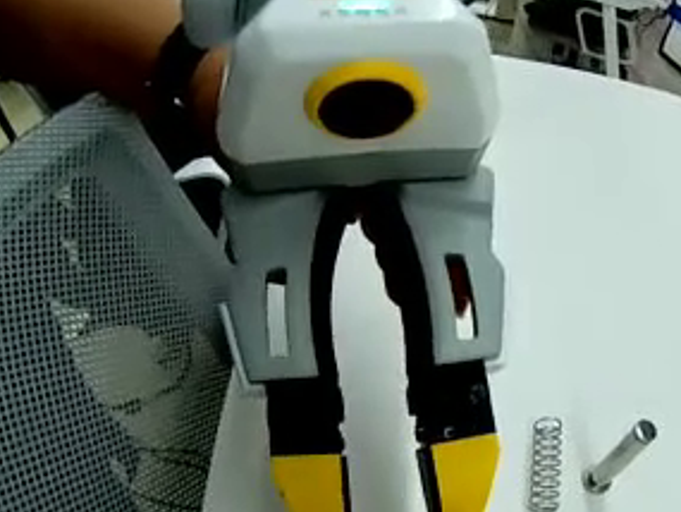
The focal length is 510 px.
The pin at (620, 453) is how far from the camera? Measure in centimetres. Approx. 19.3 centimetres
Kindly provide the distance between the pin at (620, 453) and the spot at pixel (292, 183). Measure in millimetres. Approx. 186 millimetres
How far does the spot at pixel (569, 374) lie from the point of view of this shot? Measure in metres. Approx. 0.274 metres
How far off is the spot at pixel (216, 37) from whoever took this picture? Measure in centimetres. Approx. 12.7 centimetres
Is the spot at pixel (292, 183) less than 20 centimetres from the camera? Yes
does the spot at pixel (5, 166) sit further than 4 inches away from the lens Yes
